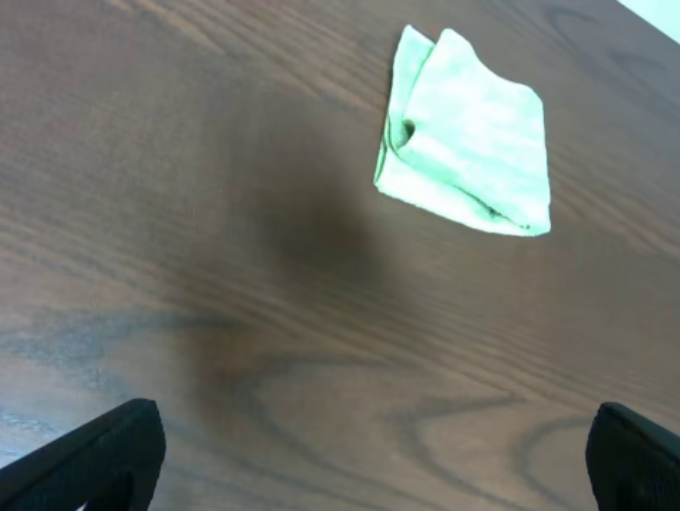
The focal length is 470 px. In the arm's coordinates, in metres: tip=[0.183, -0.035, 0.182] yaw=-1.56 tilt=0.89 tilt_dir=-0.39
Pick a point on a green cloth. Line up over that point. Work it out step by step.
Green cloth: at (461, 164)
Going straight down, the gripper lands at: (218, 421)
Gap right in the picture ≈ 0.148 m
Gap up in the picture ≈ 0.182 m
Picture right, in the arm's axes = (cos(yaw), sin(yaw)) = (cos(-1.56), sin(-1.56)) = (0.011, -1.000)
Picture up, in the arm's axes = (-sin(yaw), cos(yaw)) = (1.000, 0.011)
Move = gap right × picture right + gap up × picture up = 0.148 × (0.011, -1.000) + 0.182 × (1.000, 0.011) = (0.184, -0.146) m
Goal = tip + move = (0.183, -0.035) + (0.184, -0.146) = (0.367, -0.181) m
Distance to move = √(0.184² + (-0.146)²) = 0.235 m
Lined up before moving (within 0.02 m)? 0.235 ≥ 0.02, so no
